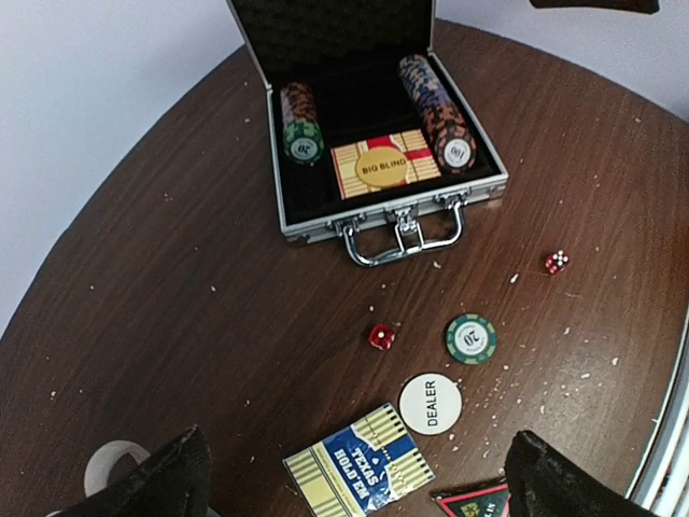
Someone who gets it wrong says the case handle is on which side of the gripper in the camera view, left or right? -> Left.
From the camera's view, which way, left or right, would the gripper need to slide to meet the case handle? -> Right.
